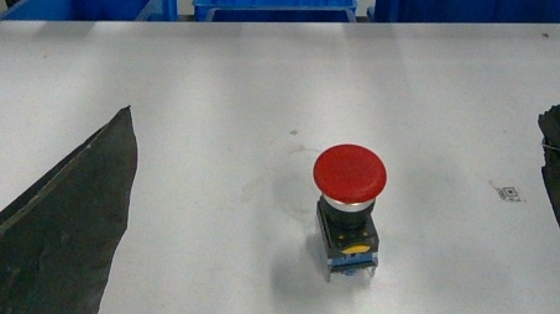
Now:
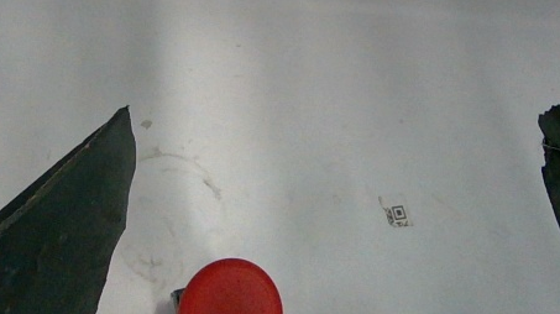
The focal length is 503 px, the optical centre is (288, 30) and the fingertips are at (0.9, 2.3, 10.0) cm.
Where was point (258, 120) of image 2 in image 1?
[379, 131]
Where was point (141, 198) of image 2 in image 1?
[293, 173]
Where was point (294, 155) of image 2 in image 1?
[411, 152]
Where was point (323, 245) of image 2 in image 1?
[440, 209]
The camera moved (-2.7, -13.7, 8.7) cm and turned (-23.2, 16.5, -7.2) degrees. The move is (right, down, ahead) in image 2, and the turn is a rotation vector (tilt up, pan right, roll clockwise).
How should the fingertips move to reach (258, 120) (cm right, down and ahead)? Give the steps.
Same point in image 1: (379, 131)
Lens distortion: small
Corrected for the turn = (379, 131) rotated by (23.2, -16.5, 7.2) degrees = (231, -75)
Parallax in y = -75 - 120 = -195 px
Pixels from centre = -75 - 30 = -105 px
Depth = (focal length × move down - pixels from centre × move ahead) / parallax = (503 × (-13.7) - (-105) × 8.7) / (-195) = (-6891.1 - (-913.5)) / (-195) = -5977.6 / (-195) = 30.7 cm
Right of the camera = (x - centre x) × depth / focal length = (258 - 288) × 30.7 / 503 = -1.8 cm
Down from the camera = (y - centre y) × depth / focal length = (120 - 30) × 30.7 / 503 = 5.5 cm
From the fingertips = (right, down, depth) - fingertips = (-1.8, 5.5, 30.7) - (0.9, 2.3, 10.0) = (-2.7, 3.2, 20.7) cm
Is that point where the fingertips would close? no
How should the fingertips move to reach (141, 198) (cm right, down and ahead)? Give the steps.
Same point in image 1: (293, 173)
Lens distortion: small
Corrected for the turn = (293, 173) rotated by (23.2, -16.5, 7.2) degrees = (139, -44)
Parallax in y = -44 - 198 = -242 px
Pixels from centre = -44 - 30 = -74 px
Depth = (focal length × move down - pixels from centre × move ahead) / parallax = (503 × (-13.7) - (-74) × 8.7) / (-242) = (-6891.1 - (-643.8)) / (-242) = -6247.3 / (-242) = 25.8 cm
Right of the camera = (x - centre x) × depth / focal length = (141 - 288) × 25.8 / 503 = -7.5 cm
Down from the camera = (y - centre y) × depth / focal length = (198 - 30) × 25.8 / 503 = 8.6 cm
From the fingertips = (right, down, depth) - fingertips = (-7.5, 8.6, 25.8) - (0.9, 2.3, 10.0) = (-8.4, 6.3, 15.8) cm
Is that point where the fingertips would close? no
